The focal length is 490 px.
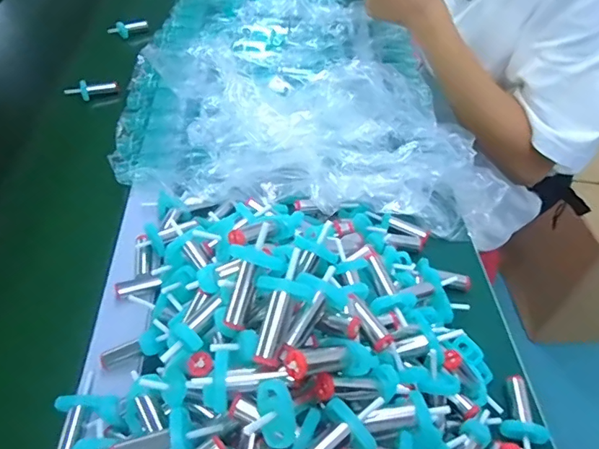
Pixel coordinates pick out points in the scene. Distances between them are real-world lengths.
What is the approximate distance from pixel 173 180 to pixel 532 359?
3.802 feet

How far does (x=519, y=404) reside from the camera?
14.03 inches

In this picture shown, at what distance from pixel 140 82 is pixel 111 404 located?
42.0 cm

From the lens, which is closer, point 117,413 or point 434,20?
point 117,413

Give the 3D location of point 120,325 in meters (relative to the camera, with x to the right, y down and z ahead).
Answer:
(-0.145, 0.081, 0.396)

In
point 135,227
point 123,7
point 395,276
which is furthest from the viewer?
point 123,7

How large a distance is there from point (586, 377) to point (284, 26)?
3.950 ft

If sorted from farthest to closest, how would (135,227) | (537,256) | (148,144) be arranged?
(537,256), (148,144), (135,227)

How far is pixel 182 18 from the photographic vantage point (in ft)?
2.418

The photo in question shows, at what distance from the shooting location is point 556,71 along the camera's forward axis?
52.4cm

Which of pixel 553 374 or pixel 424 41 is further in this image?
pixel 553 374

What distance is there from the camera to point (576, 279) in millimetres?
1224

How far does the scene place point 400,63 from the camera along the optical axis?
0.679 meters

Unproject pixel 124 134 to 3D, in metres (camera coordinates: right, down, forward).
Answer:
(-0.195, -0.100, 0.547)

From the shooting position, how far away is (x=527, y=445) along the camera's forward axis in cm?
33.8

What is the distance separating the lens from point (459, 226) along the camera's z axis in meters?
0.474

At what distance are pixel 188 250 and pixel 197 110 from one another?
255 mm

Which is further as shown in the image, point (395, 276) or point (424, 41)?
point (424, 41)

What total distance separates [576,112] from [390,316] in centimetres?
37.2

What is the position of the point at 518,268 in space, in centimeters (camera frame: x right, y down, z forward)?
(57.2, 11.4, 128.0)

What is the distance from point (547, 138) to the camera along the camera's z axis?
0.546 meters

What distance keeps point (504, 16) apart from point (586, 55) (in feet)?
0.347

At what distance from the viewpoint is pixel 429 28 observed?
0.554 m
